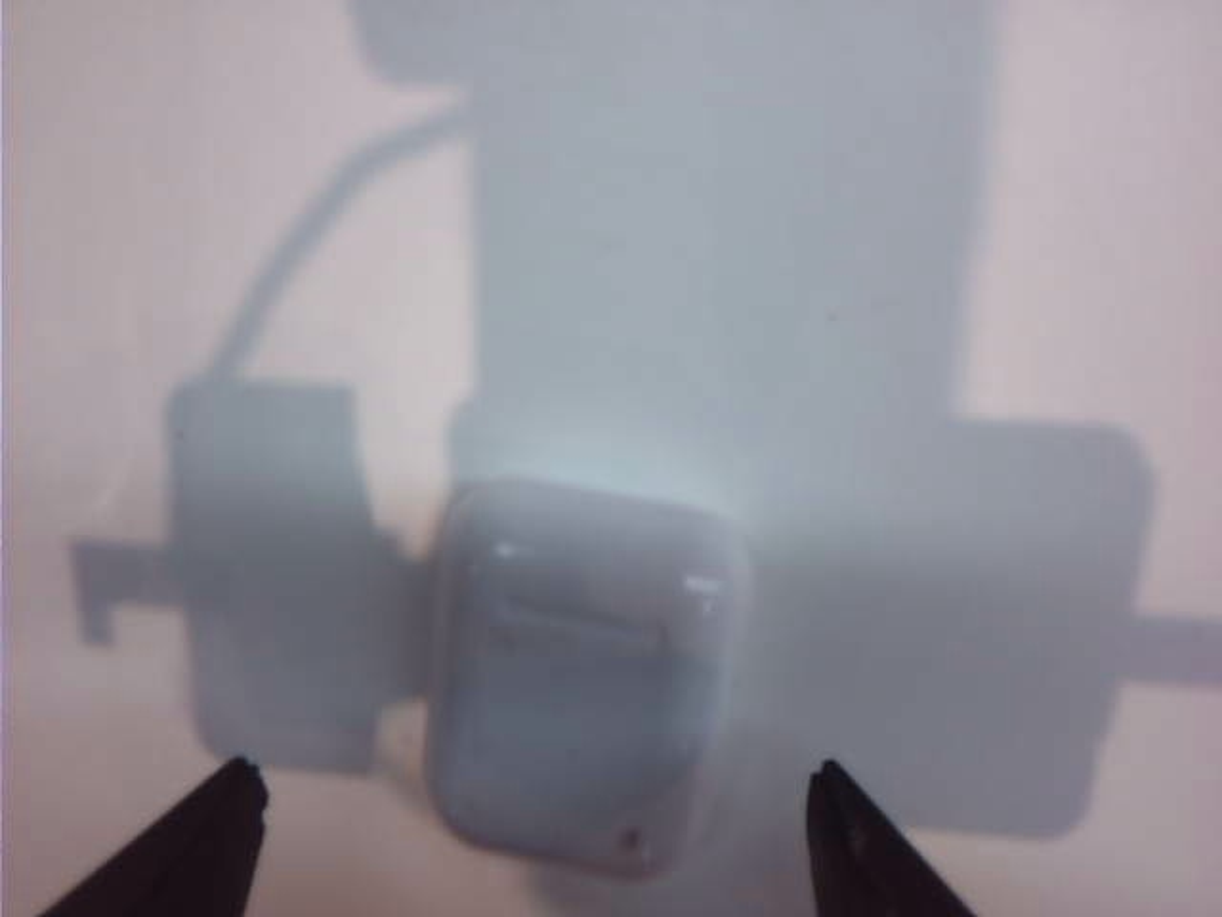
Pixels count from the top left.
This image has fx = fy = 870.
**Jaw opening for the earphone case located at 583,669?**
around 4.4 cm

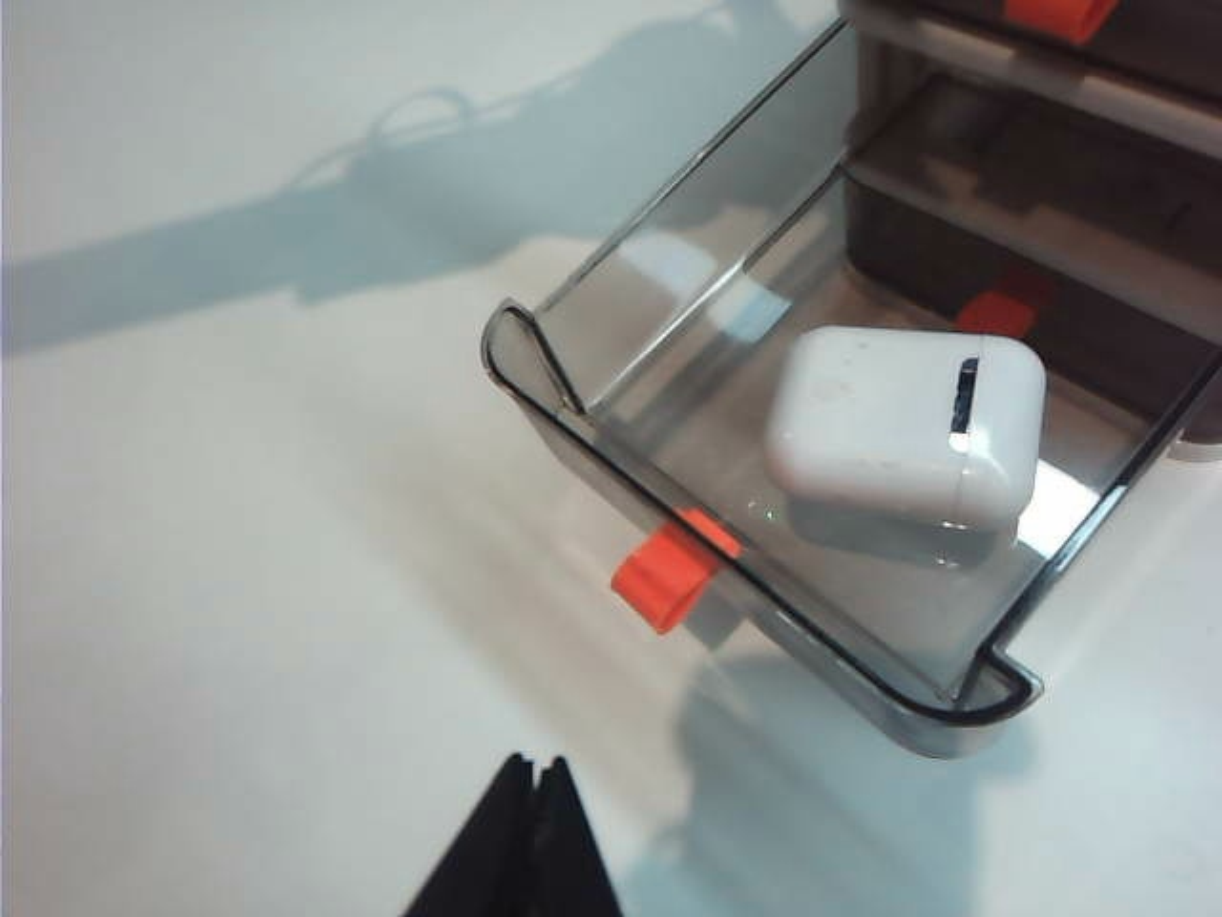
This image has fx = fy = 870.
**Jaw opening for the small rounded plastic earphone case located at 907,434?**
around 5.5 cm

